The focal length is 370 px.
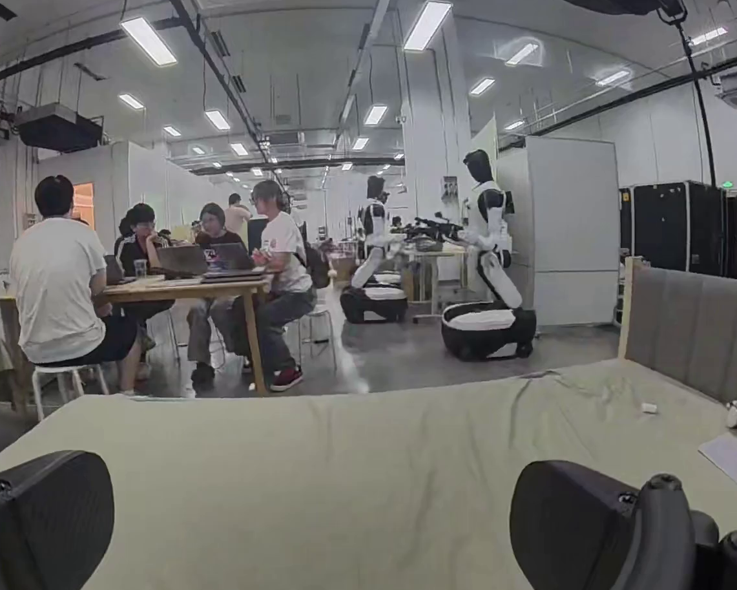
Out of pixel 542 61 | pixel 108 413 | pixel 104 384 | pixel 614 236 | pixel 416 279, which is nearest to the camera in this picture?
pixel 108 413

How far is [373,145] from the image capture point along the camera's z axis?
26.102ft

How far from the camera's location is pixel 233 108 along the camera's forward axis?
6.72m

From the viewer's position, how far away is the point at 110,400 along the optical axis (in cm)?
93.6

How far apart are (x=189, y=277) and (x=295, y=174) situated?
6.60 meters

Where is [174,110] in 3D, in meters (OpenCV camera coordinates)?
(-4.042, -3.982, 6.436)

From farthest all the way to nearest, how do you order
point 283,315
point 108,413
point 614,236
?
point 614,236
point 283,315
point 108,413

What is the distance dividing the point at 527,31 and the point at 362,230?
5876 mm

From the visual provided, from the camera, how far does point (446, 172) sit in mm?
5822

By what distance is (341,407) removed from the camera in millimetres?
999

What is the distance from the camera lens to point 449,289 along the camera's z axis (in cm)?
544.2

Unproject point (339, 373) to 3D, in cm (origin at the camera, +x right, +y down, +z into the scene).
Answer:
(-19.6, 54.9, 253.6)

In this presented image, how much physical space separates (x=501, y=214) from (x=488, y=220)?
0.353 feet

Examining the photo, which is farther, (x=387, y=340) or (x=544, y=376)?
(x=387, y=340)

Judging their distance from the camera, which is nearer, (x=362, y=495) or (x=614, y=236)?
(x=362, y=495)

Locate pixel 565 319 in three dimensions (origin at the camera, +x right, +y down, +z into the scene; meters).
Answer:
(1.864, 0.235, 3.184)

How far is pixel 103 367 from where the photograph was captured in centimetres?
152.8

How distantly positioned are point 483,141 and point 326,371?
295.2 cm

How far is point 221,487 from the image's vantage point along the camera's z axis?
0.62 metres

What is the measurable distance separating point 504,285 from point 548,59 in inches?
260.69

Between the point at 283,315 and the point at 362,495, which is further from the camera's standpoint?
the point at 283,315

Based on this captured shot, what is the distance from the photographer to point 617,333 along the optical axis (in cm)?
298.9

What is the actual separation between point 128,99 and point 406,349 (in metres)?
7.46
